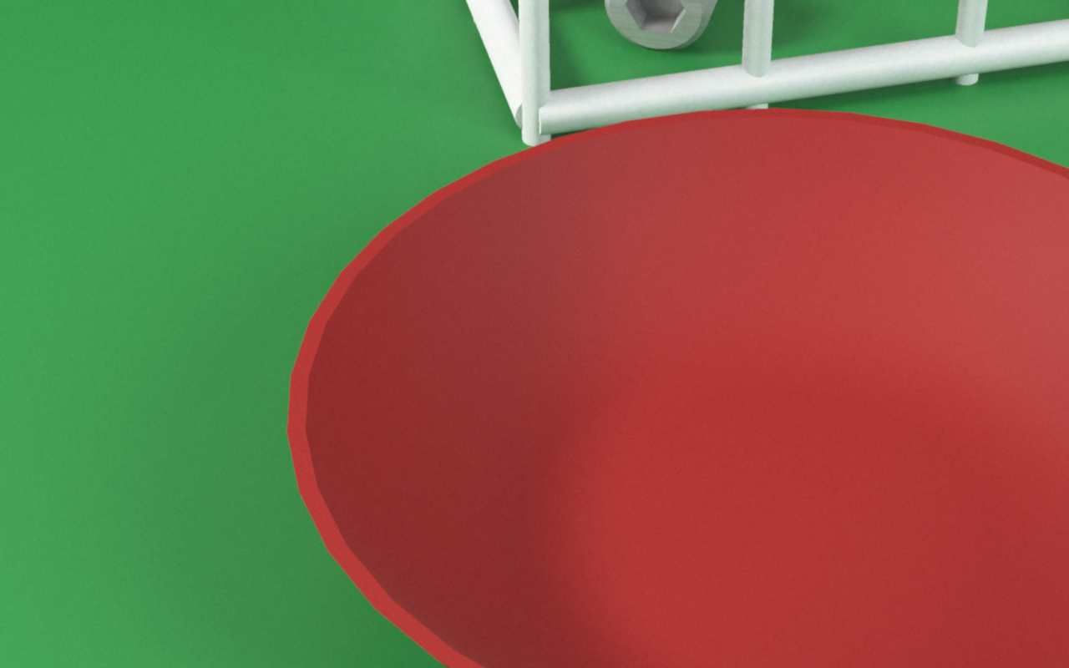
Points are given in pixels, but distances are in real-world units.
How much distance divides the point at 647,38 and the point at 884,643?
19.4 cm

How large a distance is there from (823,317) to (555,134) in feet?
0.305

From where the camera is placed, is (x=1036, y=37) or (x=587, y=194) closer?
(x=587, y=194)

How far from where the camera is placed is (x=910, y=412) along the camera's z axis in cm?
41.0

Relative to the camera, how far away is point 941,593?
37.3 cm

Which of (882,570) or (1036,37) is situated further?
(1036,37)

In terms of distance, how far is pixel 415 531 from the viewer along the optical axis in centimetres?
36.9

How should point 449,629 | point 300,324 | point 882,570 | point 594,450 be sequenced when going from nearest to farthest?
point 449,629 → point 882,570 → point 594,450 → point 300,324

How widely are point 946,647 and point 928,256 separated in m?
0.089

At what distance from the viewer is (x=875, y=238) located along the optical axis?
427mm

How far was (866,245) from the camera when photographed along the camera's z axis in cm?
42.7

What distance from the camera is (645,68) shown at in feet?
1.680

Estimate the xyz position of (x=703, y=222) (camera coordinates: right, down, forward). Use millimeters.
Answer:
(33, -21, 430)

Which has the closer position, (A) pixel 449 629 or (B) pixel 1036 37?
(A) pixel 449 629

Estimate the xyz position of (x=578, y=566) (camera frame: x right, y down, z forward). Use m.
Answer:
(0.007, 0.040, 0.380)

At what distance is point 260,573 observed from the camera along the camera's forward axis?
386 mm

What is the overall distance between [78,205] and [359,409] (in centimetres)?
12.1

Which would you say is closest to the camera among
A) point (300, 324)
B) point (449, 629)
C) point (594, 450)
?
point (449, 629)

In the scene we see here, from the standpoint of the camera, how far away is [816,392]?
414mm

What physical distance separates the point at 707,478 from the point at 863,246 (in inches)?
2.42

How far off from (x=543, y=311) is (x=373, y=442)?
53mm

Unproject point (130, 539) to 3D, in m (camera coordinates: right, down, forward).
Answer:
(-0.071, 0.036, 0.393)

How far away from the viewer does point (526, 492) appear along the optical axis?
39.4cm
